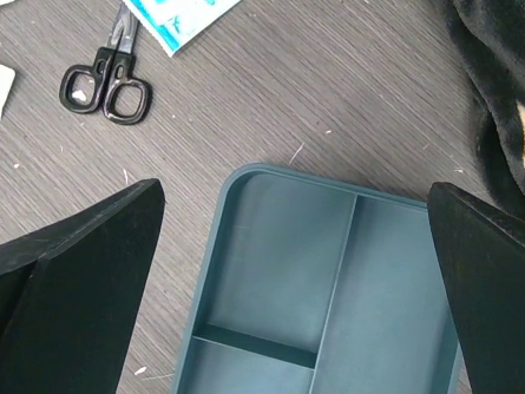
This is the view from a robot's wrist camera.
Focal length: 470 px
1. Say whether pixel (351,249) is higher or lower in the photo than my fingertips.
Lower.
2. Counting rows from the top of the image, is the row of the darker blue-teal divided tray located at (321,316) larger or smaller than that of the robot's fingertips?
Larger.
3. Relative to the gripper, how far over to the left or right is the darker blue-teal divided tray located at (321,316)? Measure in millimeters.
15 millimeters right.
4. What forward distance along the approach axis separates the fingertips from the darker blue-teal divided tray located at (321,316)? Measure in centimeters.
1.7 centimeters.
